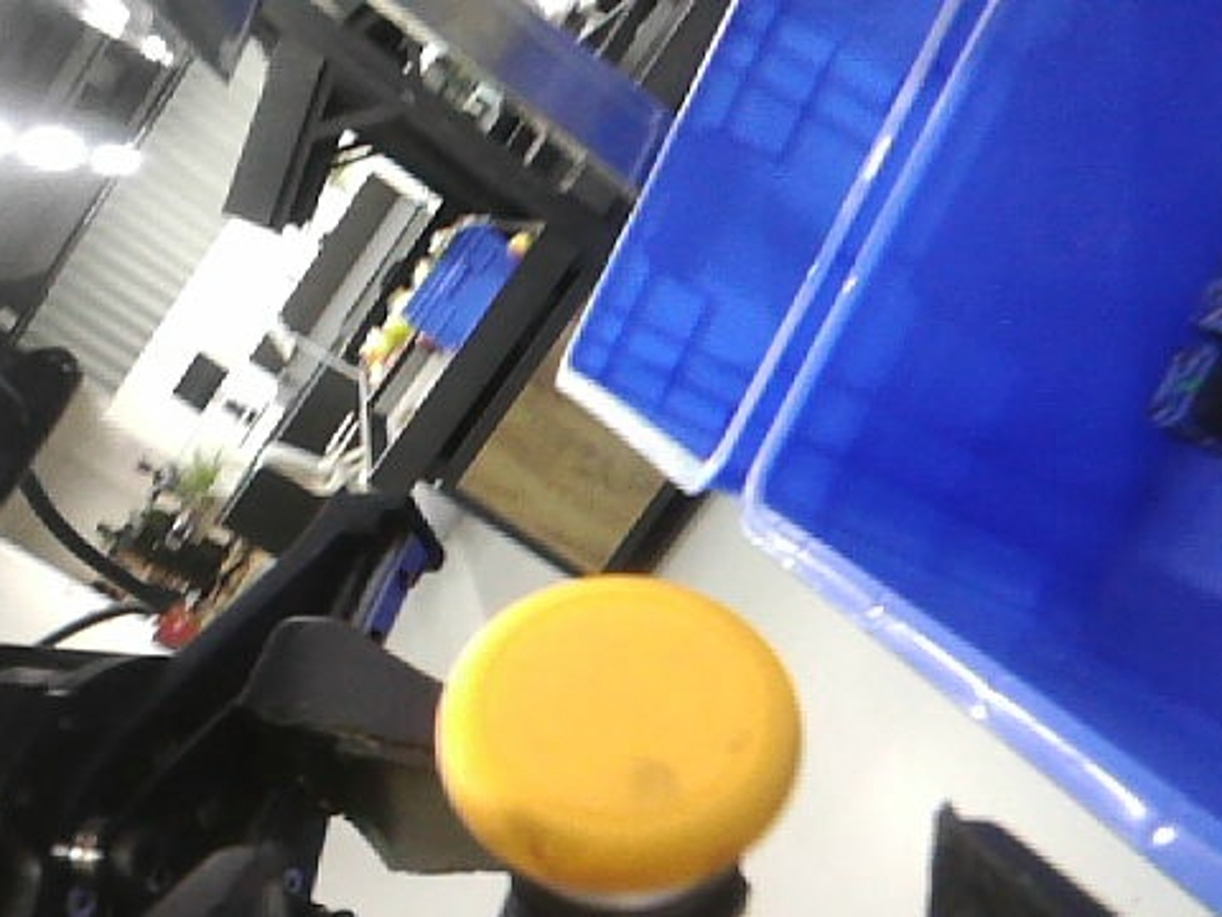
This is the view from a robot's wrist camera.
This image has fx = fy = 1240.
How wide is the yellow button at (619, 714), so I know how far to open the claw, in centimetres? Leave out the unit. 3.7
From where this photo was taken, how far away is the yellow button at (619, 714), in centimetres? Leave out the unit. 12.9
